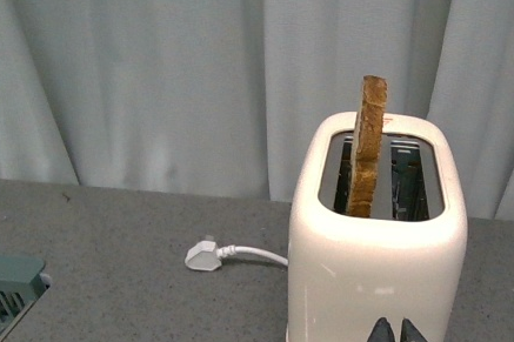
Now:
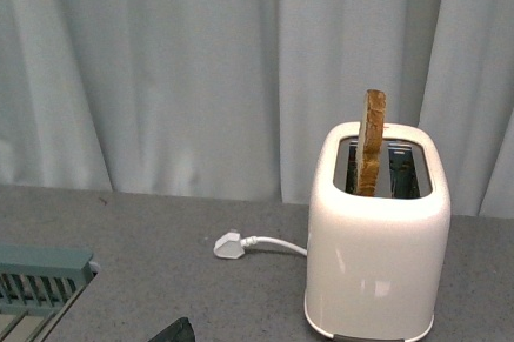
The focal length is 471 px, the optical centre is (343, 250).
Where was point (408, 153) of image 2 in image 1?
[415, 152]
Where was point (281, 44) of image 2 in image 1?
[266, 15]
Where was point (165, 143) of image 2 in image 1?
[135, 132]
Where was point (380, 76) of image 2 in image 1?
[384, 55]
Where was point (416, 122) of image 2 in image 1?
[426, 112]
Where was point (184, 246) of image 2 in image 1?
[152, 254]
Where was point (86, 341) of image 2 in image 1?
out of view
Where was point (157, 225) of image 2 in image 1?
[124, 226]
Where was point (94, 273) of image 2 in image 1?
[47, 286]
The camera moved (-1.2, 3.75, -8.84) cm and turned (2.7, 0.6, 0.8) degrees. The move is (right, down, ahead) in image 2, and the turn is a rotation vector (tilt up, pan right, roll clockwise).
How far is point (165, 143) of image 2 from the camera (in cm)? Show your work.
Same point in image 1: (135, 132)
Lens distortion: small
With the camera's turn undone = (135, 132) rotated by (-2.7, -0.6, -0.8) degrees = (130, 158)
Shift in x = 130 - 165 = -35 px
Pixels from centre = 130 - 343 = -213 px
Depth = (focal length * move right - pixels from centre * move ahead) / shift = (471 * (-1.2) - (-213) * (-8.84)) / (-35) = (-565.2 - 1882.92) / (-35) = -2448.12 / (-35) = 69.9 cm
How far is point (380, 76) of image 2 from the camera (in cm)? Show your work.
Same point in image 1: (384, 55)
Lens distortion: small
With the camera's turn undone = (384, 55) rotated by (-2.7, -0.6, -0.8) degrees = (376, 80)
Shift in x = 376 - 380 = -4 px, too small to triangulate
Estimated depth ≈ 62.0 cm
